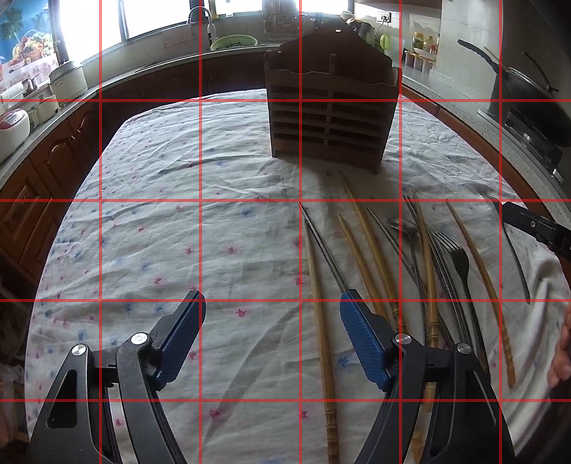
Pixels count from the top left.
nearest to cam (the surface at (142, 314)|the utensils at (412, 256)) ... The surface at (142, 314)
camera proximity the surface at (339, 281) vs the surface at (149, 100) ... The surface at (339, 281)
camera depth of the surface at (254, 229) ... 0.209 meters
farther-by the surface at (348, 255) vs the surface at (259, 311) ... 0.033 meters
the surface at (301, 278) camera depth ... 0.179 meters
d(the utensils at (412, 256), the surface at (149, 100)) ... 1.485 meters
